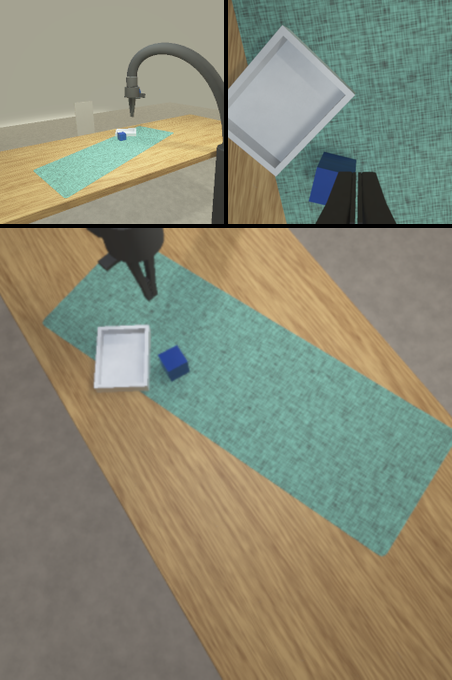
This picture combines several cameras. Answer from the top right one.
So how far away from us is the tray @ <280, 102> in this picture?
The tray @ <280, 102> appears at a camera distance of 21.9 centimeters.
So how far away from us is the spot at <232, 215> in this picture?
The spot at <232, 215> appears at a camera distance of 25.8 centimeters.
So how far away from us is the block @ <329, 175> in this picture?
The block @ <329, 175> appears at a camera distance of 19.5 centimeters.
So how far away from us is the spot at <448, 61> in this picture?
The spot at <448, 61> appears at a camera distance of 19.6 centimeters.
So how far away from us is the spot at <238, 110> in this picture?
The spot at <238, 110> appears at a camera distance of 22.6 centimeters.
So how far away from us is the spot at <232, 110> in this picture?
The spot at <232, 110> appears at a camera distance of 22.7 centimeters.
